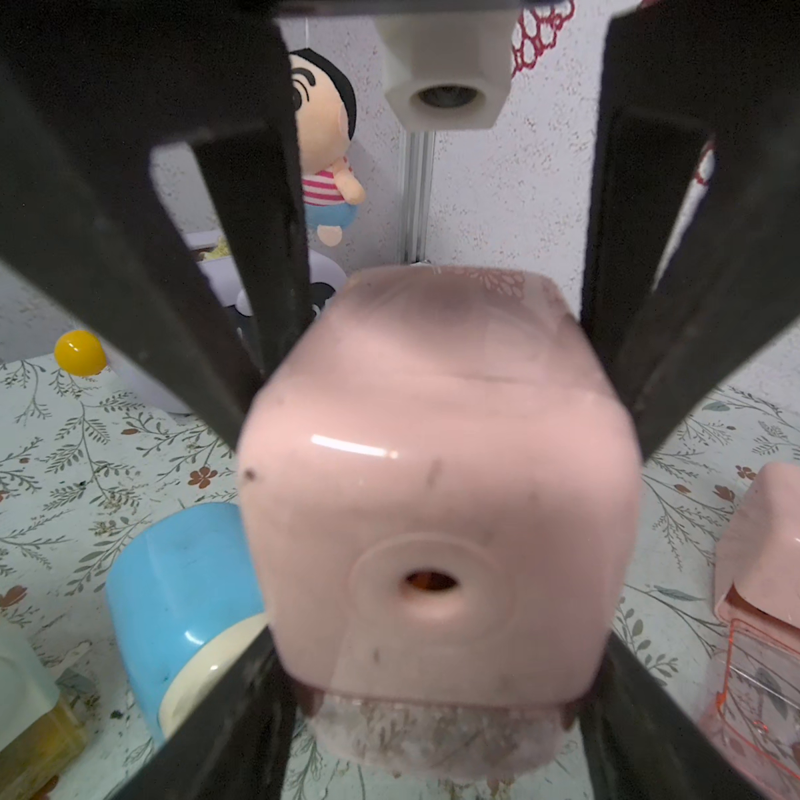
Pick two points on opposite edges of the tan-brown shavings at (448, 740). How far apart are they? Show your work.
True size ≈ 4.3 cm
Opposite edges: (313, 732), (560, 747)
Size in the image = √((560 − 313)² + (747 − 732)²) = 247 px
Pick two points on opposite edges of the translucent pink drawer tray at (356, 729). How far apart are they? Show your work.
True size ≈ 4.4 cm
Opposite edges: (310, 729), (560, 747)
Size in the image = √((560 − 310)² + (747 − 729)²) = 251 px
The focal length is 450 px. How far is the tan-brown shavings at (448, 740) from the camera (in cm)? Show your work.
Distance = focal length × true size ÷ size in the image = 450 × 4.3 ÷ 247 = 7.8 cm
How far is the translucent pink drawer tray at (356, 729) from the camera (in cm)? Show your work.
Distance = focal length × true size ÷ size in the image = 450 × 4.4 ÷ 251 = 7.9 cm
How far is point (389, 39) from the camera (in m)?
0.11
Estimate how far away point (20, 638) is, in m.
0.15
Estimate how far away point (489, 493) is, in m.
0.05
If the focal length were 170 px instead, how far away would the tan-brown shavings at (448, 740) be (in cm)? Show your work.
Distance = focal length × true size ÷ size in the image = 170 × 4.3 ÷ 247 = 3.0 cm
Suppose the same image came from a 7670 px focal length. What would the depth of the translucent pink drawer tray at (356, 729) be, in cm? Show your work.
Distance = focal length × true size ÷ size in the image = 7670 × 4.4 ÷ 251 = 134.5 cm
